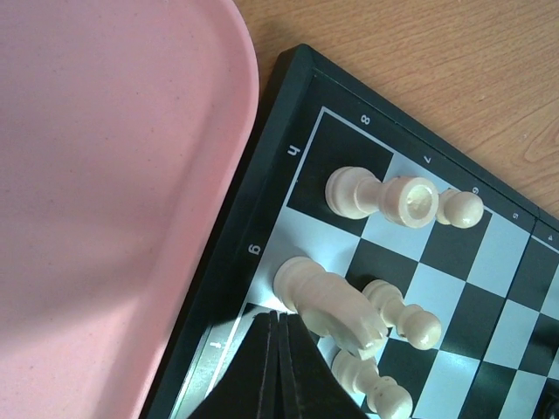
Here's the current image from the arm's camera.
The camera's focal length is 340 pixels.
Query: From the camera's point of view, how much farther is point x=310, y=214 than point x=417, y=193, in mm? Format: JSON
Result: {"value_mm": 21}
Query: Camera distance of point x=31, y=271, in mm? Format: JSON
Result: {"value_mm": 92}
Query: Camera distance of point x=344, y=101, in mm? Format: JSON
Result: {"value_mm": 107}
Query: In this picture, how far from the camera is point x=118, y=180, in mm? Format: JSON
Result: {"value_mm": 97}
